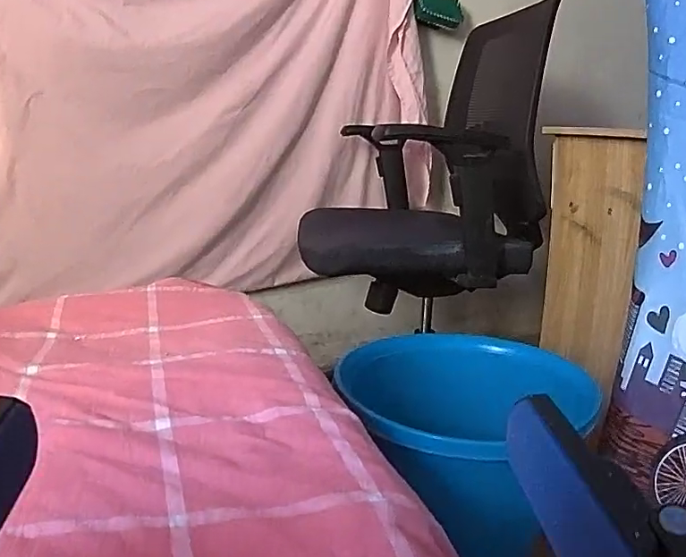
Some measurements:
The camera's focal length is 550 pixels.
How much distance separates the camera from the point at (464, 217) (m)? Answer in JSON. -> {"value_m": 0.88}
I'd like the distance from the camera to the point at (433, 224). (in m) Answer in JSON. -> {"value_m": 1.14}
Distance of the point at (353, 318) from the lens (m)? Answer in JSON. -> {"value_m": 1.65}
